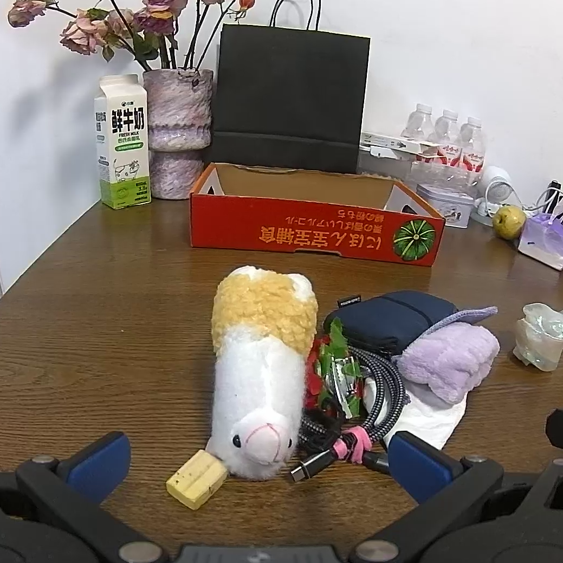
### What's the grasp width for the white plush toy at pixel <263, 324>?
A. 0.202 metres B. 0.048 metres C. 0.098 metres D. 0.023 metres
B

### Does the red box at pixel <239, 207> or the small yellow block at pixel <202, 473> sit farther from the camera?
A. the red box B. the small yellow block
A

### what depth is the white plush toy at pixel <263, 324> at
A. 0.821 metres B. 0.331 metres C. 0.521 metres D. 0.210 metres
D

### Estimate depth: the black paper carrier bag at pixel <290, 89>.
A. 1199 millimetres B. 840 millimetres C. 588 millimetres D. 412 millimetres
C

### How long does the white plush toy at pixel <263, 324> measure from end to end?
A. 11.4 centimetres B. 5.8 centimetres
A

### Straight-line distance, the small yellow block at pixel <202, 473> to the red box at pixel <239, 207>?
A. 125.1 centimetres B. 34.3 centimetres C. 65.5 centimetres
B

